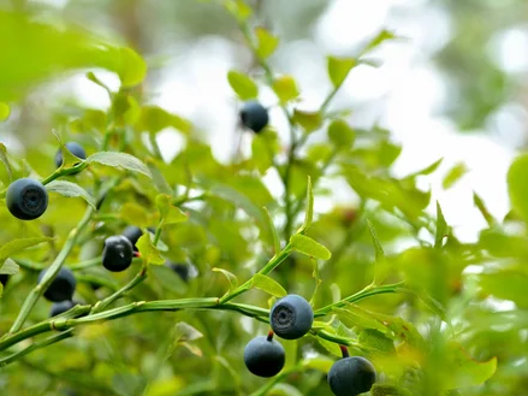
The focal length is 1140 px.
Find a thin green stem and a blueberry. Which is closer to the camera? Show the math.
Thin green stem: at (51, 272), depth: about 22.1 cm
Blueberry: at (291, 317), depth: about 19.8 cm
Compare the depths: 19.8 < 22.1
Closer to the camera: blueberry
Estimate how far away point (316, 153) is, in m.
0.313
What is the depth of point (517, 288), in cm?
17.1
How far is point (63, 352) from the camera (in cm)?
29.9
